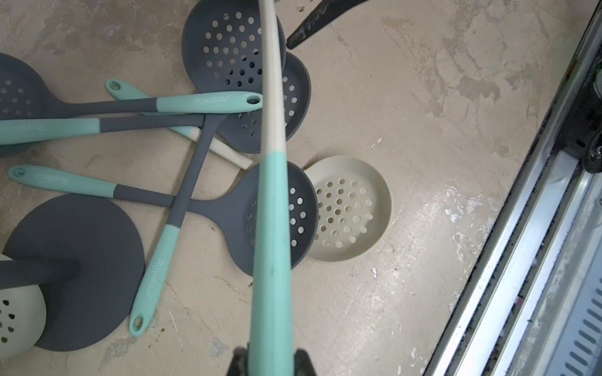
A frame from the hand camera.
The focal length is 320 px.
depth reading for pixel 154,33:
337 millimetres
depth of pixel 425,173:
349 millimetres
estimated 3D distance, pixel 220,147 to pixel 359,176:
145 millimetres
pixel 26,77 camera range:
288 millimetres
